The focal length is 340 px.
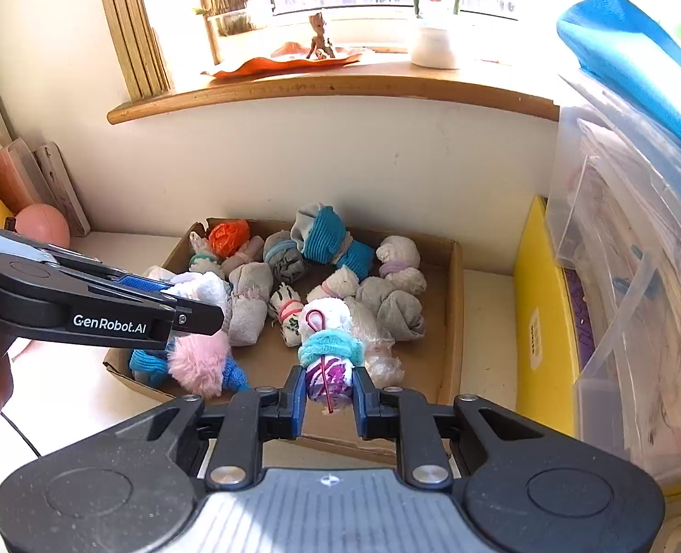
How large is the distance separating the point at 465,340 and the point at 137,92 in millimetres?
446

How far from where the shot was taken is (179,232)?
43.4cm

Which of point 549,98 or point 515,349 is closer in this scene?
point 549,98

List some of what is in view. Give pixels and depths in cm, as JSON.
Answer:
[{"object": "wooden windowsill", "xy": [331, 90], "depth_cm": 25.2}, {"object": "pink fluffy pom-pom", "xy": [200, 361], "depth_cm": 24.9}]

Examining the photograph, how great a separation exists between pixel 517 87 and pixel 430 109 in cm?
7.9

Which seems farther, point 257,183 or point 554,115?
point 257,183

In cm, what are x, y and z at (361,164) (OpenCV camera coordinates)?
(1.9, -10.5, 30.8)

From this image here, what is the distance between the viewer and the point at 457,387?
0.760ft

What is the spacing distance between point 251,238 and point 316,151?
5.43 inches

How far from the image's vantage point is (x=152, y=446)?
0.06m

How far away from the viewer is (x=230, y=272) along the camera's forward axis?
0.36m

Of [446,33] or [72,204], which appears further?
[72,204]

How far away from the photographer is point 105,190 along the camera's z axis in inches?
15.70

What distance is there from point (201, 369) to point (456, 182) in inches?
10.80

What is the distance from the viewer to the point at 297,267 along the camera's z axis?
0.34 metres

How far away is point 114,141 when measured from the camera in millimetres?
338

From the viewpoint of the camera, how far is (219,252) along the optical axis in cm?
36.5

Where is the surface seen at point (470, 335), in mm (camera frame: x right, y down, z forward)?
(128, 56, 315)
